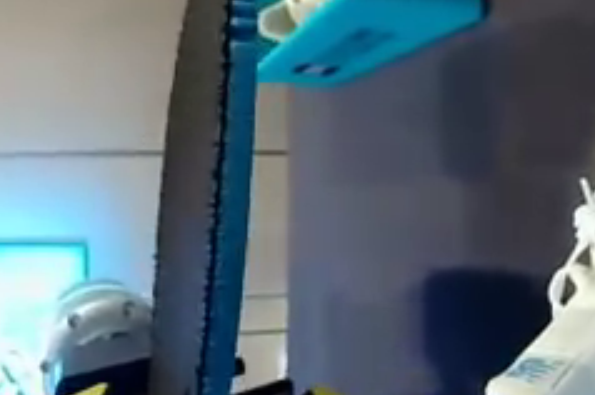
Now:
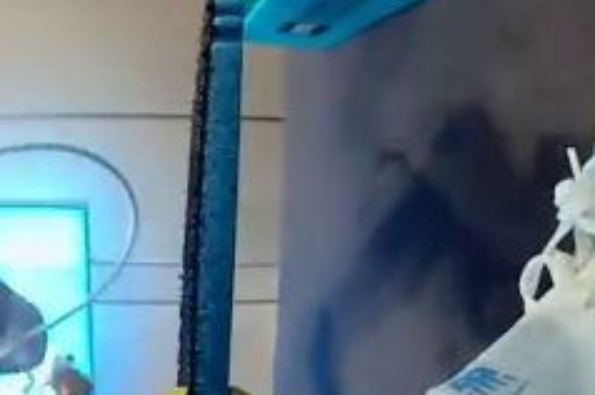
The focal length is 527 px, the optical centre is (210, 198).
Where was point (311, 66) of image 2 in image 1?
[316, 103]
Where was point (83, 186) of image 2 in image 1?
[82, 223]
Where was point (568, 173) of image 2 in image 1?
[582, 200]
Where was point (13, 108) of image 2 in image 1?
[8, 147]
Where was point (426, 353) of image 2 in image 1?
[444, 368]
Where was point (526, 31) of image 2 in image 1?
[530, 73]
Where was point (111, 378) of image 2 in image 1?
out of view
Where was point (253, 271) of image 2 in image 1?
[261, 302]
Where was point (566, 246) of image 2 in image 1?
[584, 259]
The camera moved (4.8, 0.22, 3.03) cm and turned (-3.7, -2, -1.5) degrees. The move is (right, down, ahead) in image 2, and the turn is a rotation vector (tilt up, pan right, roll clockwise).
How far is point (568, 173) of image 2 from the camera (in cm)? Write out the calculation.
Match in image 1: (582, 200)
Lens distortion: too large to triangulate
Depth by eye ≈ 27.8 cm
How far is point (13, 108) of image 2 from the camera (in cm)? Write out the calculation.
Match in image 1: (8, 147)
Lens distortion: too large to triangulate
Depth by eye ≈ 186.5 cm
